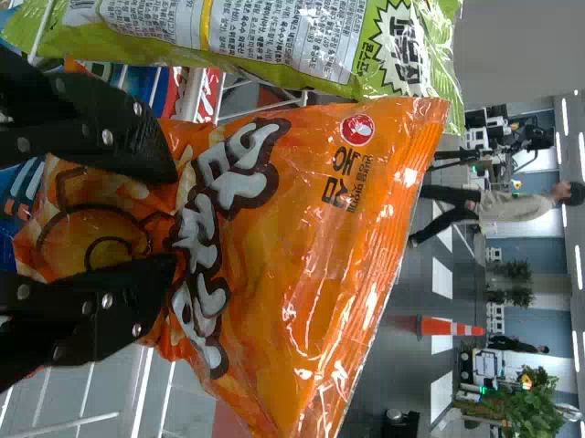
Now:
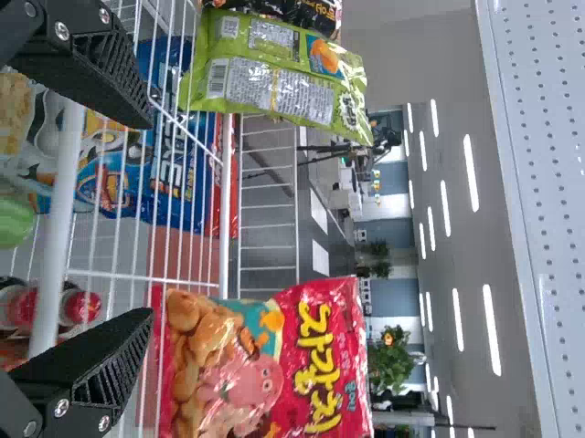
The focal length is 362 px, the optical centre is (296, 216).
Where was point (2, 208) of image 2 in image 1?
out of view
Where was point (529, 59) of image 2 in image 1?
out of view
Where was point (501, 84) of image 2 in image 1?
out of view
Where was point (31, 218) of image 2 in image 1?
out of view
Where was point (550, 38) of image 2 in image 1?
out of view
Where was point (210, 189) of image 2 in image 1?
hidden
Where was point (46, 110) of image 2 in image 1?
out of view
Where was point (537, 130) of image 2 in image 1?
out of view
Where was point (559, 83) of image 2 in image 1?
out of view
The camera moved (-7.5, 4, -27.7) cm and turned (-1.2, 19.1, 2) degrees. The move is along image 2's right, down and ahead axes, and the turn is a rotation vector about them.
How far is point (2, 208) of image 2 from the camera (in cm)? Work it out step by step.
In image 1: out of view, so can't triangulate
Depth ~ 40.2 cm
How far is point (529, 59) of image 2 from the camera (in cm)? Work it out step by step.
In image 1: out of view, so can't triangulate
Depth ~ 42.9 cm
